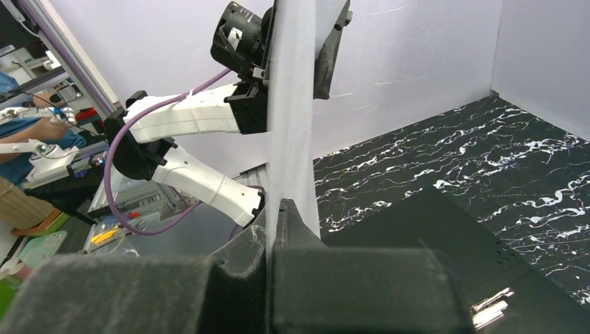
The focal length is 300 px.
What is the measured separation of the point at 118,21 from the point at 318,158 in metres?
0.586

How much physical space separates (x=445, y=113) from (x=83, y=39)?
949 millimetres

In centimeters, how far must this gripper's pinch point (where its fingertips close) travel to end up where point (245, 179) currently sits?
77.7

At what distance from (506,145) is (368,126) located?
36.2cm

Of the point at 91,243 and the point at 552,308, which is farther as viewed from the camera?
the point at 91,243

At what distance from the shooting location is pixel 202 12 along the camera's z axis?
652 mm

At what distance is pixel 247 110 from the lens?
1.316 ft

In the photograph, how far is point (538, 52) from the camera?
2.475 feet

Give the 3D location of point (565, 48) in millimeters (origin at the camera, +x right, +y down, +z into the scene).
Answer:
(623, -280, 688)

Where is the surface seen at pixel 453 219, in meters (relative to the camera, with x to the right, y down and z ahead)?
(0.327, 0.102, 0.623)

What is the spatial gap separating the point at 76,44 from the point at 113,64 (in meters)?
0.072

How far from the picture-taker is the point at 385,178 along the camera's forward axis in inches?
30.11

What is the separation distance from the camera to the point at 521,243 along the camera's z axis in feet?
1.800

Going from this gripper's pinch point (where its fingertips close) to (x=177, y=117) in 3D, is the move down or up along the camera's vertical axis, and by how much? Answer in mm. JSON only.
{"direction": "up", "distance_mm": 95}

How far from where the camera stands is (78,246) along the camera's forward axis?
6.495 feet

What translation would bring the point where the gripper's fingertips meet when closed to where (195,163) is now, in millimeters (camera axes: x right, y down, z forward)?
(-175, -29, 399)

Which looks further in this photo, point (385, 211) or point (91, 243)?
point (91, 243)

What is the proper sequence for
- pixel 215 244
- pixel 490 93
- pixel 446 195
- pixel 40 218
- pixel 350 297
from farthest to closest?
pixel 40 218
pixel 490 93
pixel 215 244
pixel 446 195
pixel 350 297

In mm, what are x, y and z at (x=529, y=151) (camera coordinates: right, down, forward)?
(557, -45, 709)

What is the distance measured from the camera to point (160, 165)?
20.09 inches

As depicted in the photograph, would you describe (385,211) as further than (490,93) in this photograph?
No

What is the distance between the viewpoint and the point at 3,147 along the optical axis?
3.669ft

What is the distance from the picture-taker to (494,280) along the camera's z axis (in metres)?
0.511

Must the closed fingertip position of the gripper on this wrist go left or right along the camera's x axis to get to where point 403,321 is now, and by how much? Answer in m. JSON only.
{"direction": "right", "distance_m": 0.018}

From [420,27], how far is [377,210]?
0.497m

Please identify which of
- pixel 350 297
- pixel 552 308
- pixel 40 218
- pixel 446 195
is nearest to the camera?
pixel 350 297

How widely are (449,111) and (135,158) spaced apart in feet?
2.808
